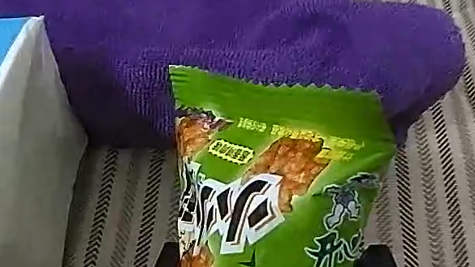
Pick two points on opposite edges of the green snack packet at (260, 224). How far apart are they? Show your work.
Real span ≈ 3.8 cm
Opposite edges: (177, 227), (368, 222)
Apparent span = √((368 − 177)² + (227 − 222)²) = 191 px
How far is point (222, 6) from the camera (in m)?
0.19
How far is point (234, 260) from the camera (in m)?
0.09
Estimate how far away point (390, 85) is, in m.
0.13
